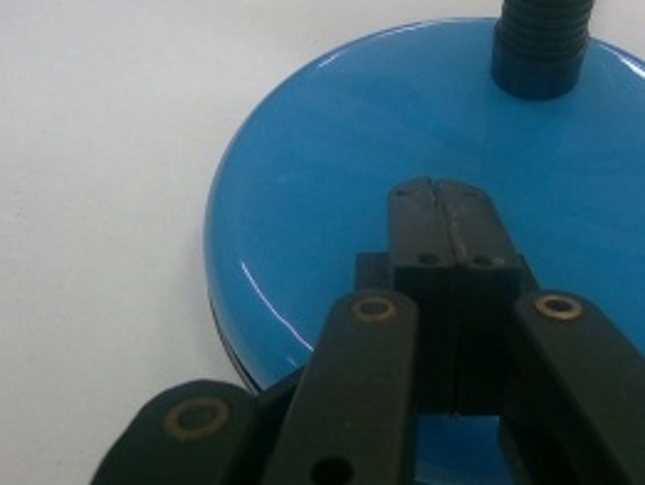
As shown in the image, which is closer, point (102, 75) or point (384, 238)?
point (384, 238)

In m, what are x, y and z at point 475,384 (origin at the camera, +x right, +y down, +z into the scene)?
(0.023, 0.021, 0.078)

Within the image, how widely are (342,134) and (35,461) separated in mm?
103

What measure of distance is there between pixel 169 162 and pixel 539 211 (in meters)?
0.12

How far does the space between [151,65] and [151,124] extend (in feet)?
0.11

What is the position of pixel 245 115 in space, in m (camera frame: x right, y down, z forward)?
(-0.025, -0.043, 0.186)

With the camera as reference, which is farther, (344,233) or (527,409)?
(344,233)

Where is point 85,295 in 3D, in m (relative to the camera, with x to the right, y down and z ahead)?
(-0.062, 0.014, 0.153)

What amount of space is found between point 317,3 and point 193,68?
58 millimetres

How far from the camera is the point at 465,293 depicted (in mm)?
77

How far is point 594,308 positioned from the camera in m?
0.07

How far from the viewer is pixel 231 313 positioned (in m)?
0.12

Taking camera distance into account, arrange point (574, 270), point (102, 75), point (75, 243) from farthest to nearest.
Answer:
1. point (102, 75)
2. point (75, 243)
3. point (574, 270)

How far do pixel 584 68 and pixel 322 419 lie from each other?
0.430 feet

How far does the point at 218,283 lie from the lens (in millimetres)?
124

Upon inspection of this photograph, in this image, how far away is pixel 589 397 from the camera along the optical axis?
5.4cm

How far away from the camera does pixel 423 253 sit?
0.08 m

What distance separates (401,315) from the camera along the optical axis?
0.07 metres

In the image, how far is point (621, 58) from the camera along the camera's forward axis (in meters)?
0.14

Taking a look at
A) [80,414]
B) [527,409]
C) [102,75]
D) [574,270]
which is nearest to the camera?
[527,409]

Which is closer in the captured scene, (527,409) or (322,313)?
(527,409)

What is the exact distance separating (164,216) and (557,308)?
0.406 ft

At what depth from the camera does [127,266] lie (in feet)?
0.51
